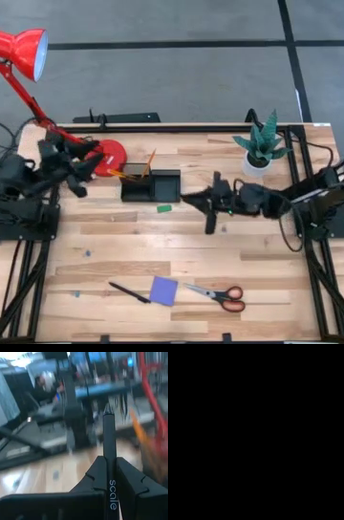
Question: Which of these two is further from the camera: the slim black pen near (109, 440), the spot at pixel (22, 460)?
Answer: Between the slim black pen near (109, 440) and the spot at pixel (22, 460), the more distant from the lens is the spot at pixel (22, 460).

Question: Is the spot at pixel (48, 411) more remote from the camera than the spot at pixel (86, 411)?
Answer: yes

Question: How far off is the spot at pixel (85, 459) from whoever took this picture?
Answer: The depth of the spot at pixel (85, 459) is 50.9 cm.

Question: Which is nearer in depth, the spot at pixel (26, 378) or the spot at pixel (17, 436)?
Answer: Between the spot at pixel (26, 378) and the spot at pixel (17, 436), the one closer to the camera is the spot at pixel (17, 436).

